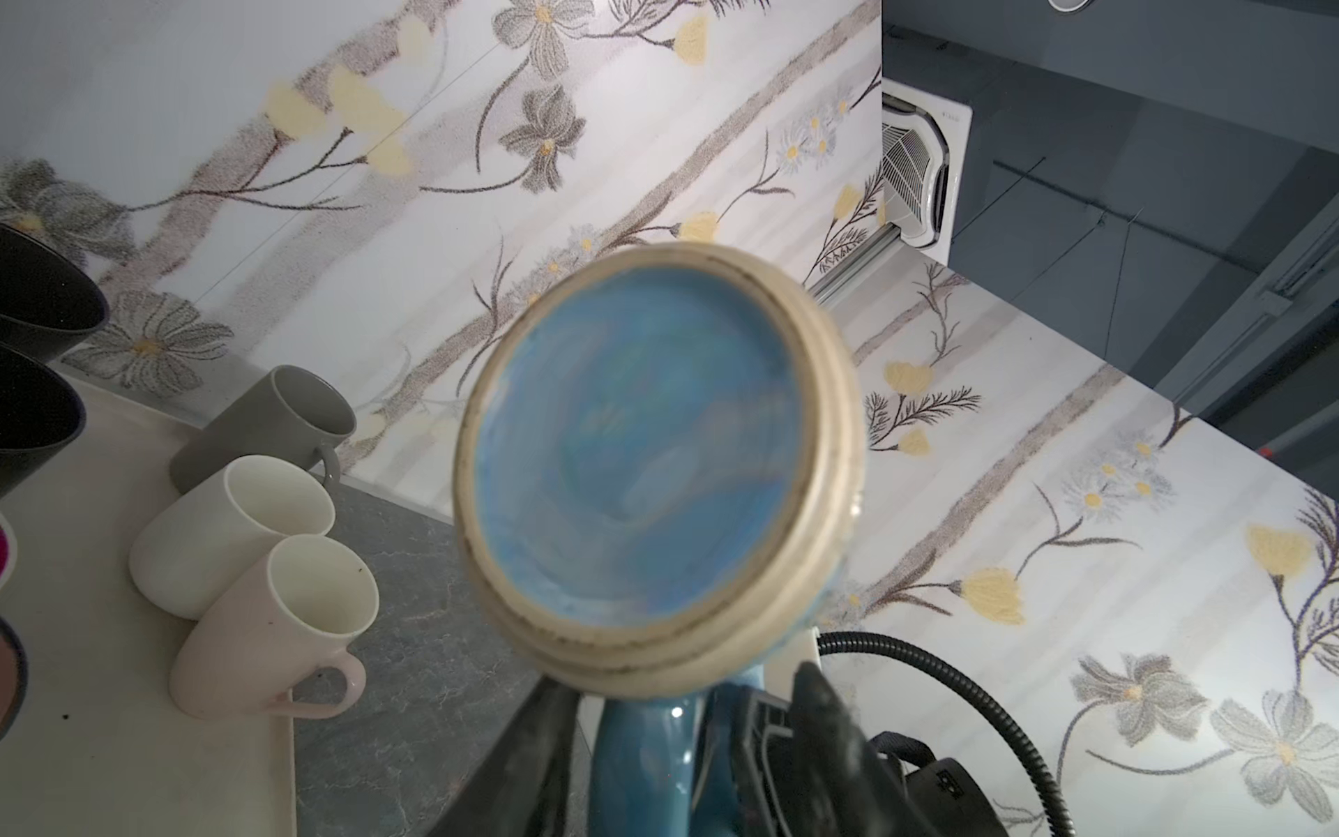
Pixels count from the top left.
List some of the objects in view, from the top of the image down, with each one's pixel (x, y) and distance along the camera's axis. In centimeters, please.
1. gray mug: [291, 414], 39.7 cm
2. white mug: [185, 559], 32.4 cm
3. white mug: [296, 612], 35.5 cm

